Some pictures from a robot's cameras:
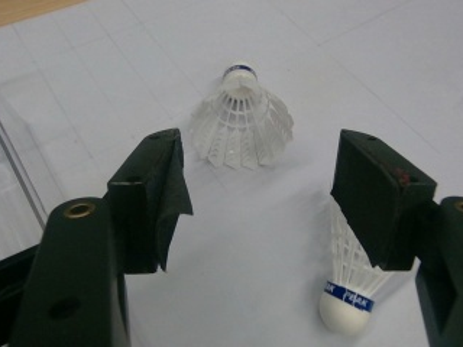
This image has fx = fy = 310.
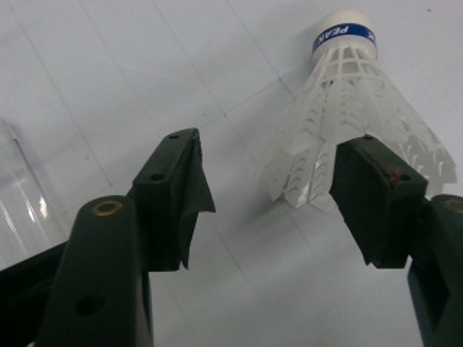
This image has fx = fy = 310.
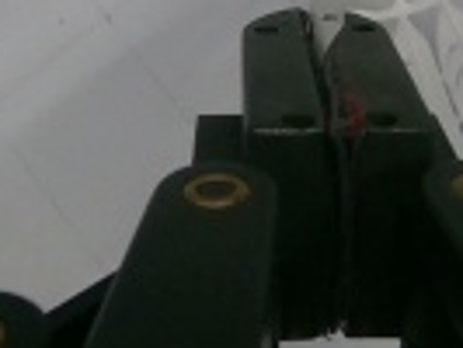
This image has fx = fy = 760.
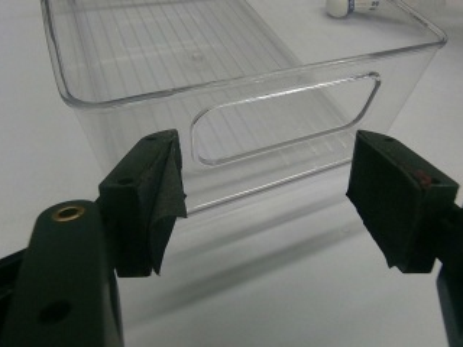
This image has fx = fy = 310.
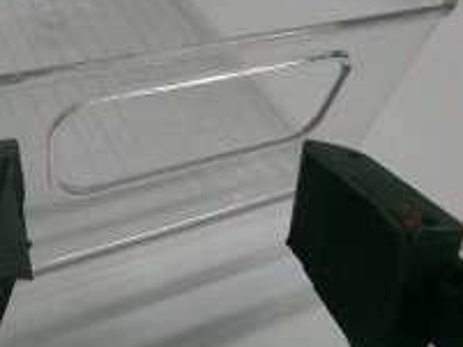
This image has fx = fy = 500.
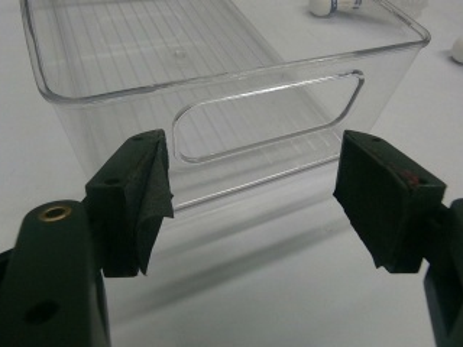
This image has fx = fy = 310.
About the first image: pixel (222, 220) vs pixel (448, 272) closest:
pixel (448, 272)
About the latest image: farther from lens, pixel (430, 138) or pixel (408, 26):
pixel (430, 138)
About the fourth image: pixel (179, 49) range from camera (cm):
24.7
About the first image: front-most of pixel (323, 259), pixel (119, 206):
pixel (119, 206)
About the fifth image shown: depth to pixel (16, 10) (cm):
23.5
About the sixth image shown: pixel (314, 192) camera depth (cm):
17.5
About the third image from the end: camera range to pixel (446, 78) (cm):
25.5
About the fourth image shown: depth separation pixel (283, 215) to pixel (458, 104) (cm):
7.1
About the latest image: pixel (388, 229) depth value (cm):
8.1
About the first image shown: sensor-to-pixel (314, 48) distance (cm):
27.9
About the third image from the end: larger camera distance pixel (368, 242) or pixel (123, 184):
pixel (368, 242)
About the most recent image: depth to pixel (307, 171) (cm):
18.3
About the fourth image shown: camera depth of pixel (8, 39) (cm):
24.1
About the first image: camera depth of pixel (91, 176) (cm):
20.4
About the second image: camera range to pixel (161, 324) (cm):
13.3
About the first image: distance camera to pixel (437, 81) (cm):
26.9
